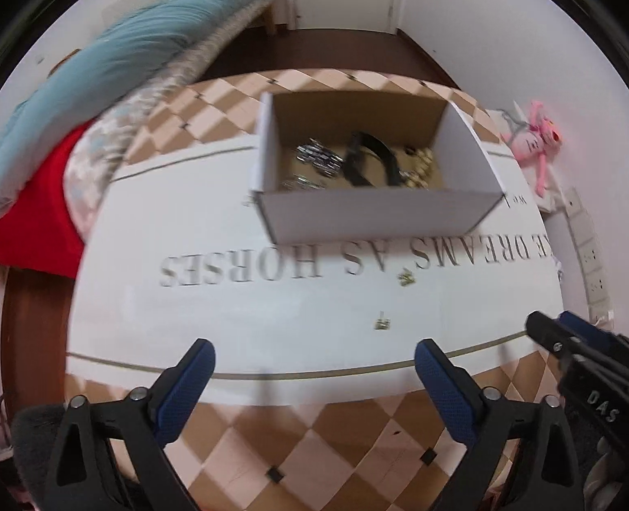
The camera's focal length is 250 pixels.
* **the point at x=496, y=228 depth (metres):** 0.21
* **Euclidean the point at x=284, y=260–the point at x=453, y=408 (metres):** 0.16
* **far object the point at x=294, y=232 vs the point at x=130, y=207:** point at x=130, y=207
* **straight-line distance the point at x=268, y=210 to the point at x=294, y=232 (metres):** 0.04
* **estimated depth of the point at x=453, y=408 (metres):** 0.07
